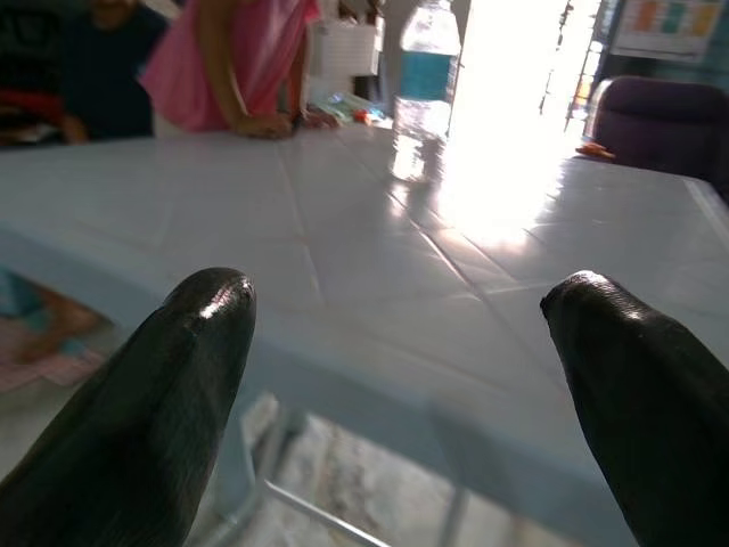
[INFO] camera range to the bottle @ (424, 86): 21.5 inches.
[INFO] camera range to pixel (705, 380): 2.5 inches.
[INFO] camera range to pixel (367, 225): 15.8 inches.
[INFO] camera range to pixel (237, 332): 3.4 inches.
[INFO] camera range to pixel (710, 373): 2.6 inches.
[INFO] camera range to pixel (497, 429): 7.3 inches.
